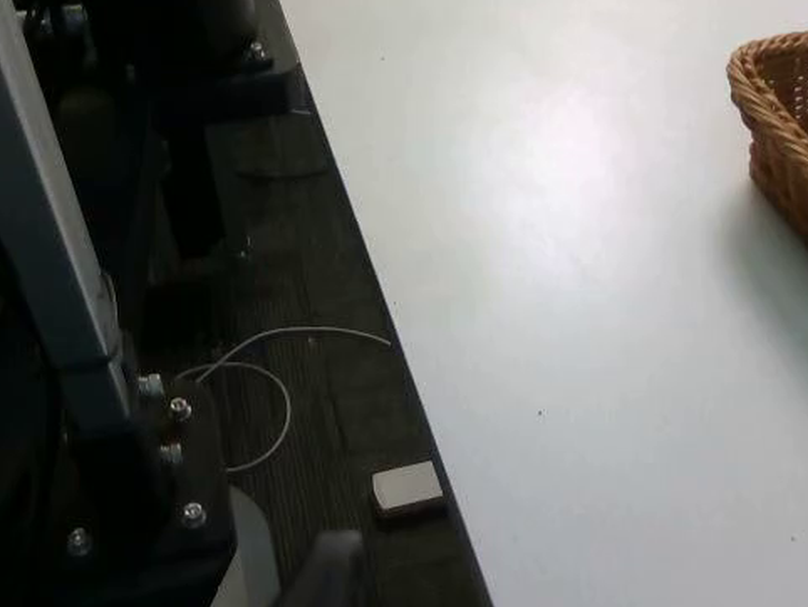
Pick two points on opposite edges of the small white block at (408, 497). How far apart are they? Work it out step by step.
True size ≈ 6.7 cm
Endpoints: (402, 467), (412, 518)
Apparent size = √((412 - 402)² + (518 - 467)²) = 52 px
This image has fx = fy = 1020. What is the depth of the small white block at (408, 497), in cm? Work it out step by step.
Depth = focal length · true size / apparent size = 1020 · 6.7 / 52 = 131.4 cm
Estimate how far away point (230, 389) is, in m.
1.50
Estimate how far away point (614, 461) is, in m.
0.47
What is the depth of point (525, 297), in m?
0.55
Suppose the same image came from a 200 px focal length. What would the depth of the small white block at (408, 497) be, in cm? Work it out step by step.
Depth = focal length · true size / apparent size = 200 · 6.7 / 52 = 25.8 cm
